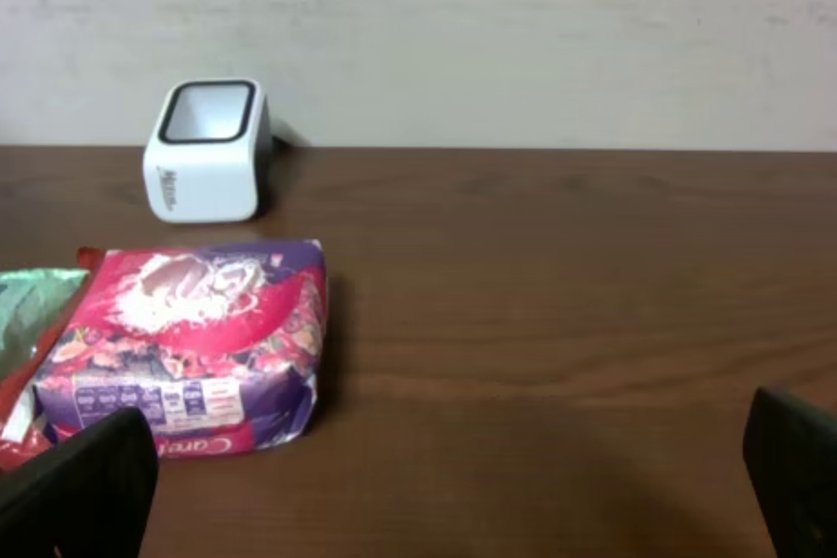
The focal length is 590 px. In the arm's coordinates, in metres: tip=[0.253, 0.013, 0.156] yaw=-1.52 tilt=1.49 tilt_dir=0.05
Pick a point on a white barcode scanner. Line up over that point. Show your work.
White barcode scanner: pixel (211, 144)
Spot straight below the gripper: below the image
Error right in the image ≈ -0.182 m
Error up in the image ≈ 0.375 m
Image right, in the arm's axes = (cos(yaw), sin(yaw)) = (cos(-1.52), sin(-1.52)) = (0.051, -0.999)
Image up, in the arm's axes = (-sin(yaw), cos(yaw)) = (0.999, 0.051)
Move = error right × image right + error up × image up = -0.182 × (0.051, -0.999) + 0.375 × (0.999, 0.051) = (0.365, 0.201) m
Target = tip + move = (0.253, 0.013) + (0.365, 0.201) = (0.618, 0.214) m
Length of the move = √(0.365² + 0.201²) = 0.417 m
Lined up to begin with (within 0.02 m)? 0.417 ≥ 0.02, so no
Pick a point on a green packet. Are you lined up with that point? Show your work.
Green packet: pixel (4, 305)
Spot straight below the gripper: below the image
Error right in the image ≈ -0.248 m
Error up in the image ≈ 0.201 m
Image right, in the arm's axes = (cos(yaw), sin(yaw)) = (cos(-1.52), sin(-1.52)) = (0.051, -0.999)
Image up, in the arm's axes = (-sin(yaw), cos(yaw)) = (0.999, 0.051)
Move = error right × image right + error up × image up = -0.248 × (0.051, -0.999) + 0.201 × (0.999, 0.051) = (0.188, 0.258) m
Target = tip + move = (0.253, 0.013) + (0.188, 0.258) = (0.441, 0.271) m
Length of the move = √(0.188² + 0.258²) = 0.319 m
Lined up (within 0.02 m)? 0.319 ≥ 0.02, so no
